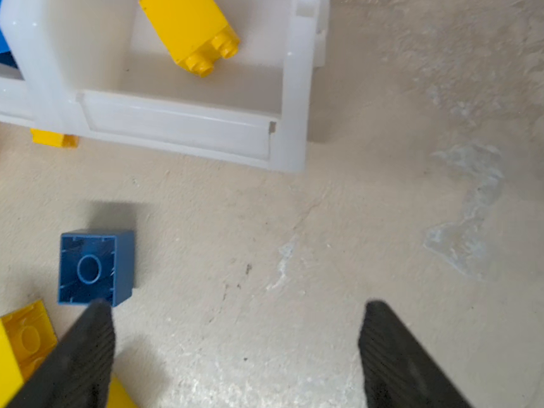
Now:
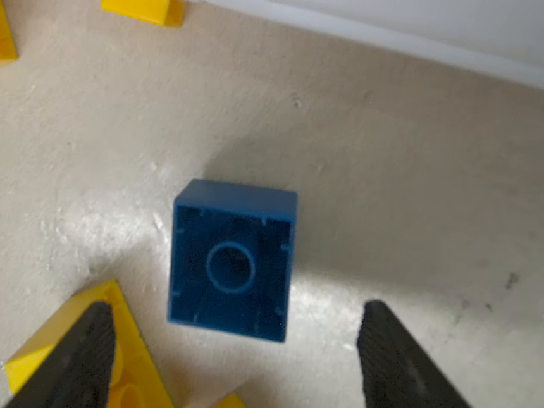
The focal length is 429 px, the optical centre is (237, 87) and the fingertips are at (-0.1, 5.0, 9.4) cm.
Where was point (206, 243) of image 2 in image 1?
[77, 257]
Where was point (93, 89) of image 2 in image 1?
[33, 186]
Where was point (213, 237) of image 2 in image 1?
[80, 253]
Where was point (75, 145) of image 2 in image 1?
[22, 219]
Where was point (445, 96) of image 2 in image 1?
[205, 170]
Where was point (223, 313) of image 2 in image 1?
[85, 295]
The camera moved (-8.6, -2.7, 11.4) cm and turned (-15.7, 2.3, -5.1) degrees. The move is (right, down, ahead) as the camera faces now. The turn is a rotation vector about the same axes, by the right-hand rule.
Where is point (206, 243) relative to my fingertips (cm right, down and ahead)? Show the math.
In image 1: (77, 257)
Lens distortion: small
With the camera's turn undone = (77, 257) rotated by (15.7, -2.3, 5.1) degrees = (59, 119)
Shift in x = 59 - 206 = -147 px
Pixels from centre = 59 - 237 = -178 px
Depth = (focal length * move right - pixels from centre * move ahead) / shift = (429 * (-8.6) - (-178) * 11.4) / (-147) = (-3689.4 - (-2029.2)) / (-147) = -1660.2 / (-147) = 11.3 cm
Right of the camera ≈ -0.8 cm
Down from the camera ≈ 3.8 cm
Offset = (right, down, depth) - fingertips = (-0.8, 3.8, 11.3) - (-0.1, 5.0, 9.4) = (-0.7, -1.2, 1.9) cm
Between the fingers? no
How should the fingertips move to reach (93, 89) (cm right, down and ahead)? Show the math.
In image 1: (33, 186)
Lens distortion: small
With the camera's turn undone = (33, 186) rotated by (15.7, -2.3, 5.1) degrees = (13, 48)
Shift in x = 13 - 93 = -80 px
Pixels from centre = 13 - 237 = -224 px
Depth = (focal length * move right - pixels from centre * move ahead) / shift = (429 * (-8.6) - (-224) * 11.4) / (-80) = (-3689.4 - (-2553.6)) / (-80) = -1135.8 / (-80) = 14.2 cm
Right of the camera = (x - centre x) * depth / focal length = (93 - 237) * 14.2 / 429 = -4.8 cm
Down from the camera = (y - centre y) * depth / focal length = (89 - 87) * 14.2 / 429 = 0.1 cm
Offset = (right, down, depth) - fingertips = (-4.8, 0.1, 14.2) - (-0.1, 5.0, 9.4) = (-4.7, -4.9, 4.8) cm
Between the fingers? no
